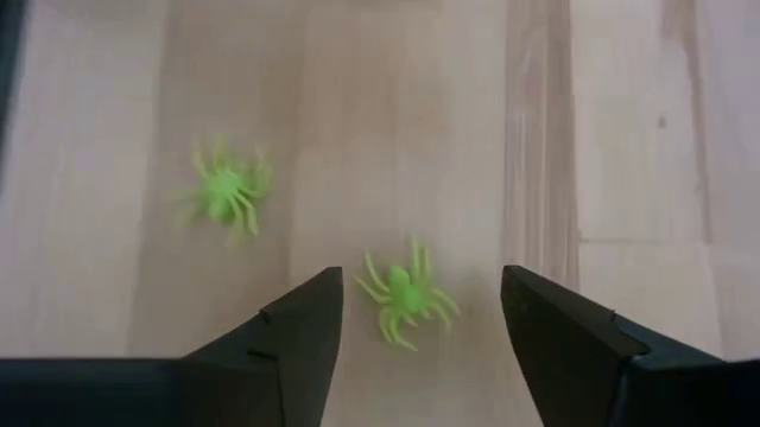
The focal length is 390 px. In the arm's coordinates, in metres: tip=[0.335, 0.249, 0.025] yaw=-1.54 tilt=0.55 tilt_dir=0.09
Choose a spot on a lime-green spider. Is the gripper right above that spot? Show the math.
Lime-green spider: pixel (407, 297)
Where the gripper would land: (413, 283)
Offset right in the image ~ -0.002 m
Offset up in the image ~ -0.005 m
Image right, in the arm's axes = (cos(yaw), sin(yaw)) = (cos(-1.54), sin(-1.54)) = (0.031, -1.000)
Image up, in the arm's axes = (-sin(yaw), cos(yaw)) = (1.000, 0.031)
Move = offset right * image right + offset up * image up = -0.002 * (0.031, -1.000) + (-0.005) * (1.000, 0.031) = (-0.005, 0.002) m
Target = tip + move = (0.335, 0.249) + (-0.005, 0.002) = (0.330, 0.251) m
Distance to move = sqrt((-0.005)**2 + 0.002**2) = 0.005 m
Lined up (within 0.02 m)? 0.005 < 0.02, so yes
